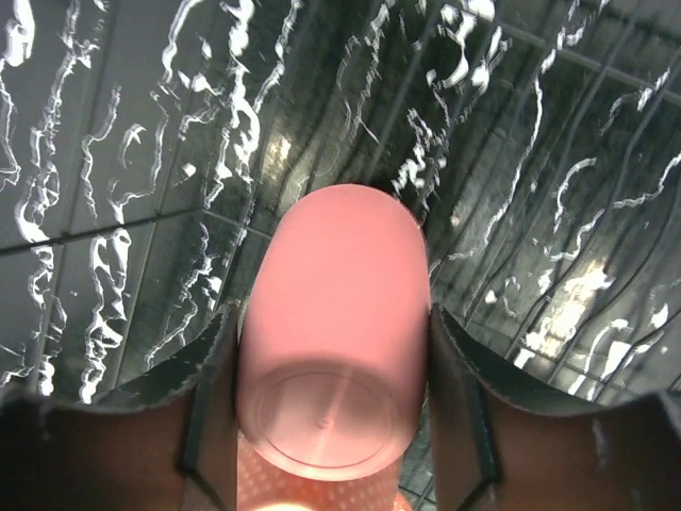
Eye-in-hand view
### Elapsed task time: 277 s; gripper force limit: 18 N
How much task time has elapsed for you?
The elapsed task time is 277 s.

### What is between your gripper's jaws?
A smooth pink object with a rounded shape, like a cup or mug, is between my jaws.

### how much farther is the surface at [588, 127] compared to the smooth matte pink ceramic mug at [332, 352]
About 10.4cm further away.

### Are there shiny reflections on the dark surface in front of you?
Yes, the dark surface has many bright reflections on it.

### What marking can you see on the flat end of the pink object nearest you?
It has a thin circular ring with a small dot near its middle.

